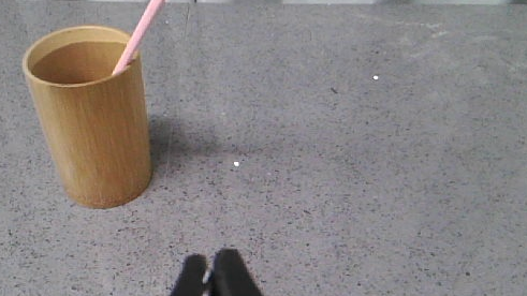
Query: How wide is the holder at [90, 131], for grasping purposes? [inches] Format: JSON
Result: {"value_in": 3}
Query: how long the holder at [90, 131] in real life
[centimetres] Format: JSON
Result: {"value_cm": 14}
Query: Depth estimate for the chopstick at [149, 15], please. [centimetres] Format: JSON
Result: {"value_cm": 33}
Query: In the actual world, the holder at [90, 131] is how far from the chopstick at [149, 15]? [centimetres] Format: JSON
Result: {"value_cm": 10}
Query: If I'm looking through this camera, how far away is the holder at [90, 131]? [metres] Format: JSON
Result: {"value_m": 0.38}
